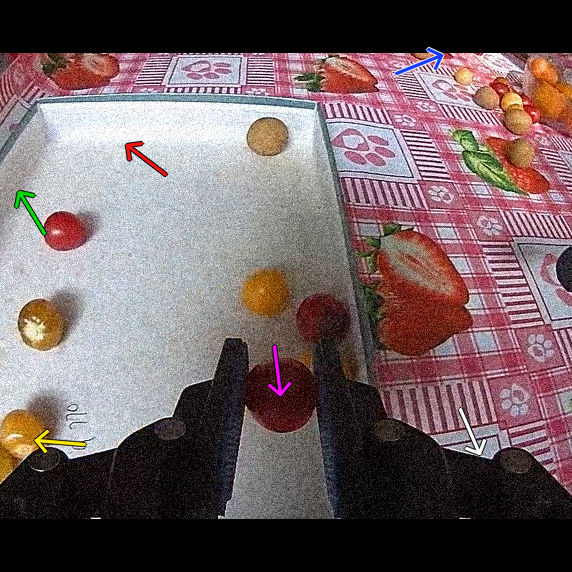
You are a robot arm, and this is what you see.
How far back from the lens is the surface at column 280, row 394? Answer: 116 millimeters
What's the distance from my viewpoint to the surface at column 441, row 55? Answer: 433 millimeters
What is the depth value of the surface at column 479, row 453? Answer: 170 millimeters
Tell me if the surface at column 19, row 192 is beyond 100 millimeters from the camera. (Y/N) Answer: Y
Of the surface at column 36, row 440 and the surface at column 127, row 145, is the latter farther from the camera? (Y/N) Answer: Y
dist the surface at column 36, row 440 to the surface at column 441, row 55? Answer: 543 millimeters
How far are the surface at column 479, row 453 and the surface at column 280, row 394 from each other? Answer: 118 millimeters
